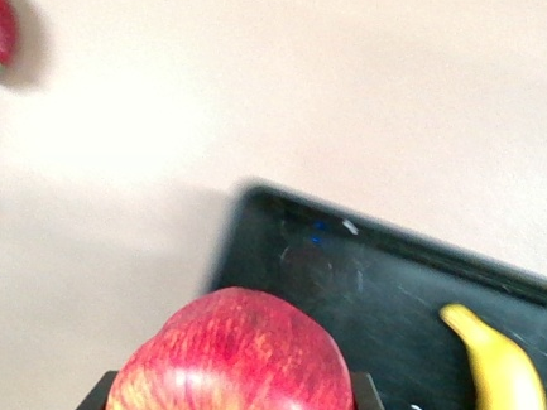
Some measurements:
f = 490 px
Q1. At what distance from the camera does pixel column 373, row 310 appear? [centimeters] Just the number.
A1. 35.7

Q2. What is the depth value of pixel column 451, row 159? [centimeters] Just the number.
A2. 35.5

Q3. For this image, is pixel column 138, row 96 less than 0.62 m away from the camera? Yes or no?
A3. yes

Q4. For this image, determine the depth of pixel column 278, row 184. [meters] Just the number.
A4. 0.370

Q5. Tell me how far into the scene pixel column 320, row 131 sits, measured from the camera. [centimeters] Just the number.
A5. 36.7

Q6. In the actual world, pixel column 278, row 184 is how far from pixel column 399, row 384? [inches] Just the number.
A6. 6.8

